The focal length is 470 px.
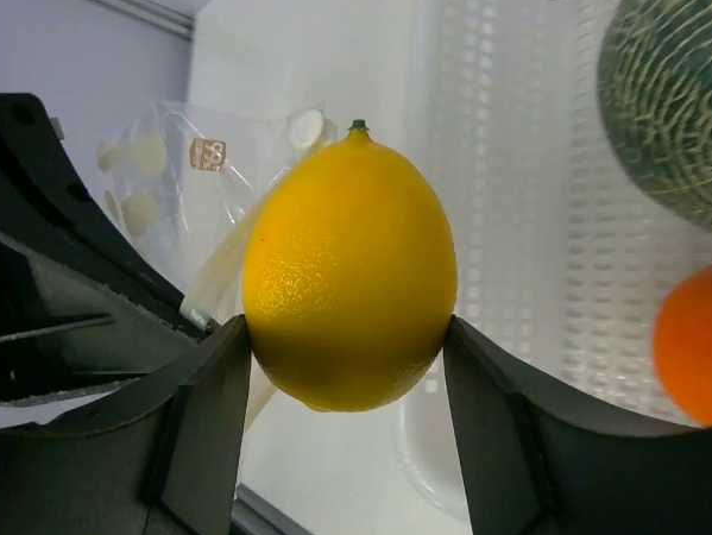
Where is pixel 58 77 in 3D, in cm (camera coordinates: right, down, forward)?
(-45.6, -29.1, 70.3)

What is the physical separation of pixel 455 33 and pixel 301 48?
0.323 metres

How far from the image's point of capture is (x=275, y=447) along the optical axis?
1.666 feet

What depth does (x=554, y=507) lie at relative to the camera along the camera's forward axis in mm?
68

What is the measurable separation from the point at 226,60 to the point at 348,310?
67.8 centimetres

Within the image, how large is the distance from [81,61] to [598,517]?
2.905 ft

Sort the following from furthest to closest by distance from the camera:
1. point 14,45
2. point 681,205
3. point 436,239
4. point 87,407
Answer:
point 14,45
point 681,205
point 436,239
point 87,407

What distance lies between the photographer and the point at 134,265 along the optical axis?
0.486 ft

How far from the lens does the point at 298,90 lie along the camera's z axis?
20.90 inches

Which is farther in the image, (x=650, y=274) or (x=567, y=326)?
(x=567, y=326)

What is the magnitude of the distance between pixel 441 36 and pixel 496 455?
0.768 feet

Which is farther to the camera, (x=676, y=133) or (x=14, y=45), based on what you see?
(x=14, y=45)

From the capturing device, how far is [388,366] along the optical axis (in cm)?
12.6

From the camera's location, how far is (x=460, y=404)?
0.126m

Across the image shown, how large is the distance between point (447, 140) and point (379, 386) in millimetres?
171

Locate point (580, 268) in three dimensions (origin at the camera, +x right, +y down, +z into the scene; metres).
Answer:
(0.135, 0.000, 0.280)

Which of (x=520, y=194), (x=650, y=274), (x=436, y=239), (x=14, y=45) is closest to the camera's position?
(x=436, y=239)

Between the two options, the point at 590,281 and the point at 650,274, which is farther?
the point at 590,281

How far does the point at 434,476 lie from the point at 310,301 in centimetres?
15.1

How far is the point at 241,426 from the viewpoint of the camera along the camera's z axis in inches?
5.02

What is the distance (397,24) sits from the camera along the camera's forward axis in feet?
1.377

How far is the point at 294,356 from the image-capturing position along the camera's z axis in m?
0.127

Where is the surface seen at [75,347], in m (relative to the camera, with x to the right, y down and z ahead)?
(-0.093, 0.027, 0.152)
